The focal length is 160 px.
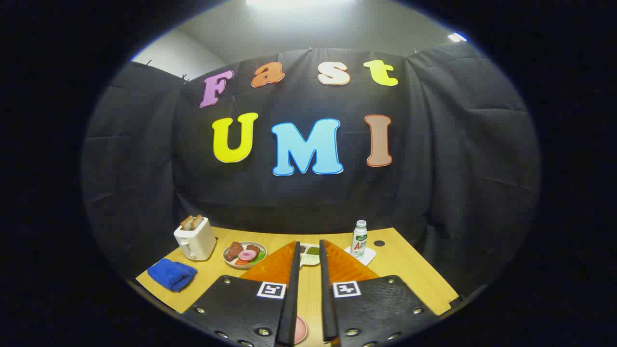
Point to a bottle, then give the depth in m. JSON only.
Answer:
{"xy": [359, 239], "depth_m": 0.514}

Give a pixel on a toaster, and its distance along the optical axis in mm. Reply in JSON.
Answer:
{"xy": [195, 238], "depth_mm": 427}

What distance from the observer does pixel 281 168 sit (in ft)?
2.59

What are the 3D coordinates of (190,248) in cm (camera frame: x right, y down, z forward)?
(-45.6, 29.6, 39.9)

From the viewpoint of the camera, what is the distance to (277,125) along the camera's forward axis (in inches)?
30.01

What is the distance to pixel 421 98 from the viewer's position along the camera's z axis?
67.2 cm

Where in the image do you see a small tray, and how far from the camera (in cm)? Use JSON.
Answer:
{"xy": [308, 258], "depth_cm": 54.4}

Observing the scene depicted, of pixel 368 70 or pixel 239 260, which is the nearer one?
pixel 239 260

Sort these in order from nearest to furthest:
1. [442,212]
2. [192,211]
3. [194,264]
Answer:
[194,264]
[442,212]
[192,211]

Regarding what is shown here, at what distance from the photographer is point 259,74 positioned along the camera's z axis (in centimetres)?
71.4

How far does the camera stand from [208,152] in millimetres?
791

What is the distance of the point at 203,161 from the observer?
800mm

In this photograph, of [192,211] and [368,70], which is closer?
[368,70]

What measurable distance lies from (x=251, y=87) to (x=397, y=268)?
1226mm

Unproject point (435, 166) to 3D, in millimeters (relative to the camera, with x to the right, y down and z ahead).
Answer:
(714, -85, 707)

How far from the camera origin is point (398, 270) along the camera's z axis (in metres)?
0.41

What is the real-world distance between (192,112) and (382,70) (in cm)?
129.8

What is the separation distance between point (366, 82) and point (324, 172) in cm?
65.5

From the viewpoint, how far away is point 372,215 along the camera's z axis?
31.58 inches

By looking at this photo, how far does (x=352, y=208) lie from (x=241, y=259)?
600mm

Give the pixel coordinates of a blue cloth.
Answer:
(172, 273)
